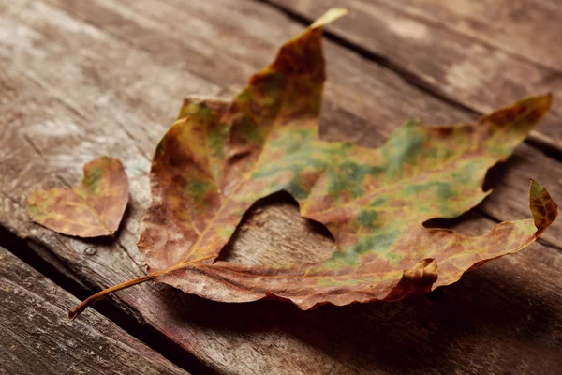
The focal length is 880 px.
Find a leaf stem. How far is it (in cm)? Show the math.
Pixel: (105, 293)
Endpoints: (68, 313), (149, 275)
Size in pixels = sqrt((149 - 68)^2 + (313 - 275)^2) = 89 px
True size: about 2.8 cm
Distance from the camera = focal length * true size / size in pixels = 880 * 2.8 / 89 = 27.7 cm
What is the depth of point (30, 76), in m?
0.375
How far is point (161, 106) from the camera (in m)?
0.371
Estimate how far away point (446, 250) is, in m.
0.279
